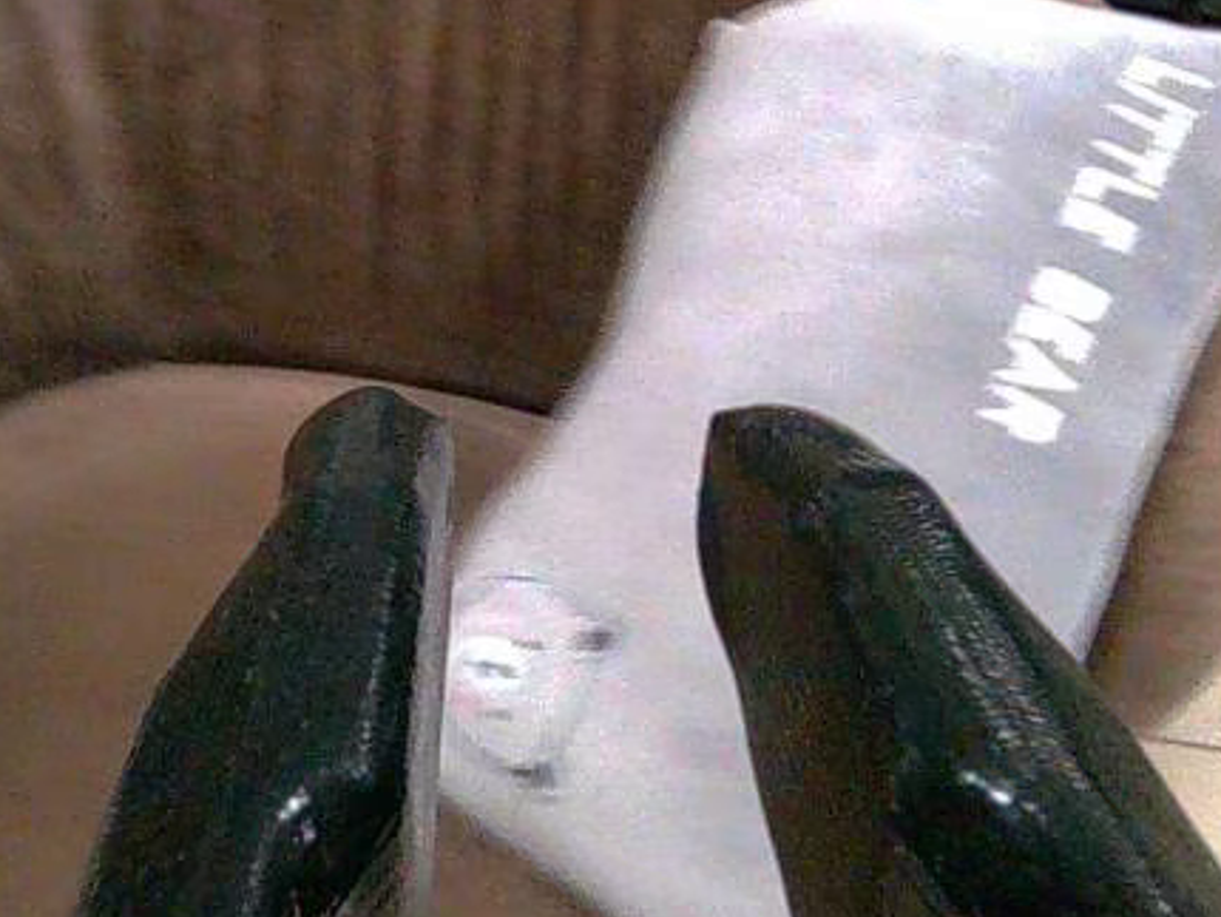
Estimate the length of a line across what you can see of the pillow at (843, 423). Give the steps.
True size ≈ 21.0 cm
Edges: (615, 309), (1117, 561)
Size in pixels = √((1117 − 615)² + (561 − 309)²) = 562 px
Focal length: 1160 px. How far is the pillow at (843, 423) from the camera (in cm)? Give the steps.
Distance = focal length × true size / size in pixels = 1160 × 21.0 / 562 = 43.3 cm
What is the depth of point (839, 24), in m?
0.49
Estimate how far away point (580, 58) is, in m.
0.63
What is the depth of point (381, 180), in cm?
66.0
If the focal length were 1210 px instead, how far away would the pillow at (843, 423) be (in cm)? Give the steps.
Distance = focal length × true size / size in pixels = 1210 × 21.0 / 562 = 45.2 cm
